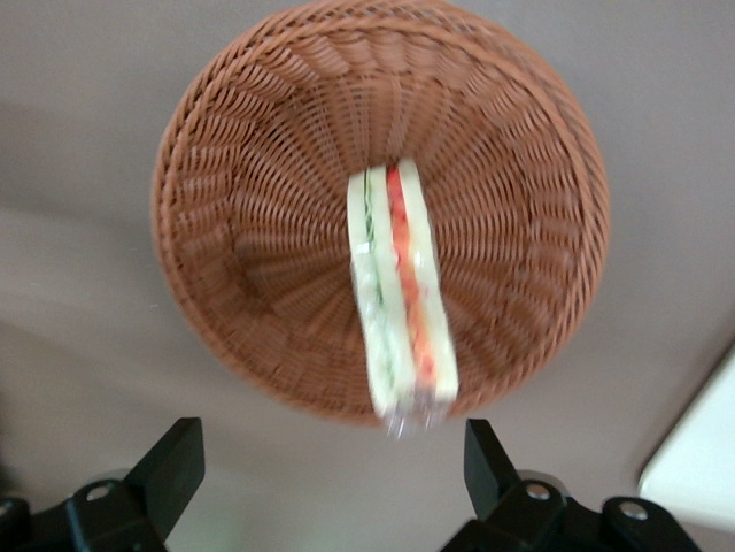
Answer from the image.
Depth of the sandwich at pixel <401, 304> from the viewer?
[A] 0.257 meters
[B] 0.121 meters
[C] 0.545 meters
A
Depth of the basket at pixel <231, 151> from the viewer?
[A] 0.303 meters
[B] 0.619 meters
A
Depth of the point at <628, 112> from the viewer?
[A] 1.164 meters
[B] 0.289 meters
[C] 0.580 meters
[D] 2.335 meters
B
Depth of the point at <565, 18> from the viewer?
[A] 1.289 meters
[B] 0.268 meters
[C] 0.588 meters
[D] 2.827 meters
B
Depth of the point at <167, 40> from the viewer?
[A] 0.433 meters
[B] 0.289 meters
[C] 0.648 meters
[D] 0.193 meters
B
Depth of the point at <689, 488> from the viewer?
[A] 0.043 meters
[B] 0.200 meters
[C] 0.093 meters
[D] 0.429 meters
D
